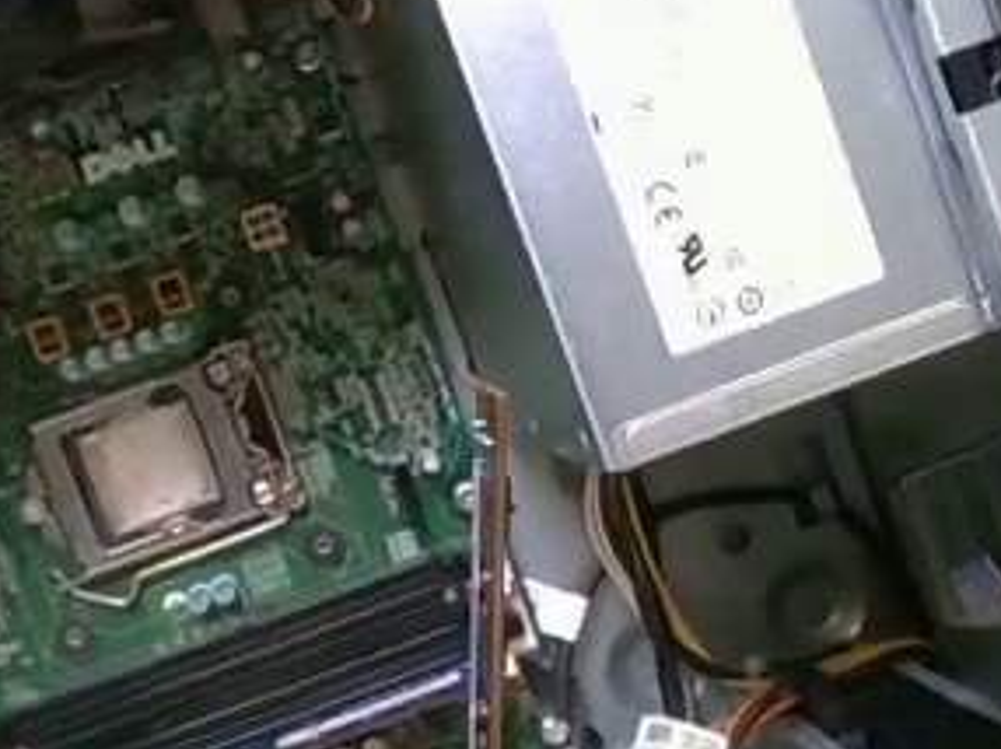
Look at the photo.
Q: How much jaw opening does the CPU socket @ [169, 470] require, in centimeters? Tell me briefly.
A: The CPU socket @ [169, 470] is roughly 6.6 centimeters across.
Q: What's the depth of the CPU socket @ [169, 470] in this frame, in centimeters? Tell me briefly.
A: From the lens, the CPU socket @ [169, 470] is about 38.7 centimeters away.
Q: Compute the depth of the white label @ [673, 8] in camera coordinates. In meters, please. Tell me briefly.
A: The white label @ [673, 8] sits 0.249 meters from the camera.
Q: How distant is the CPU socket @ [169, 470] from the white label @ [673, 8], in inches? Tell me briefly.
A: The real-world distance between the white label @ [673, 8] and the CPU socket @ [169, 470] is approximately 7.8 inches.
